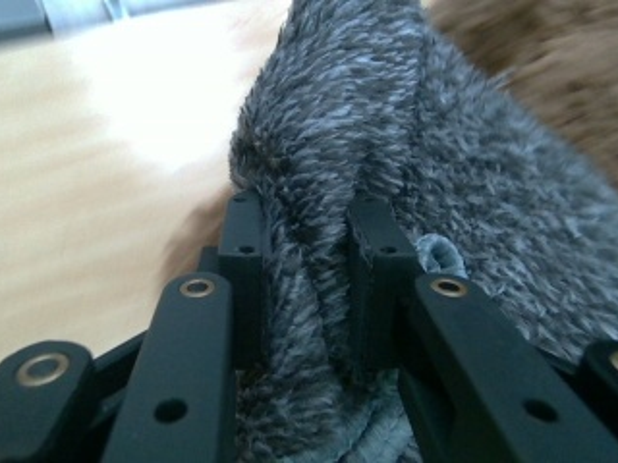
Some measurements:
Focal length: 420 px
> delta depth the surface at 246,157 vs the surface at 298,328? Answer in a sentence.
Behind the surface at 298,328, at a greater camera distance, sits the surface at 246,157, by 25 millimetres.
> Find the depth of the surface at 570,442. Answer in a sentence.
Relative to the camera, the surface at 570,442 sits at a depth of 49 millimetres.
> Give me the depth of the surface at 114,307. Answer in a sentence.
In camera coordinates, the surface at 114,307 has a depth of 208 millimetres.
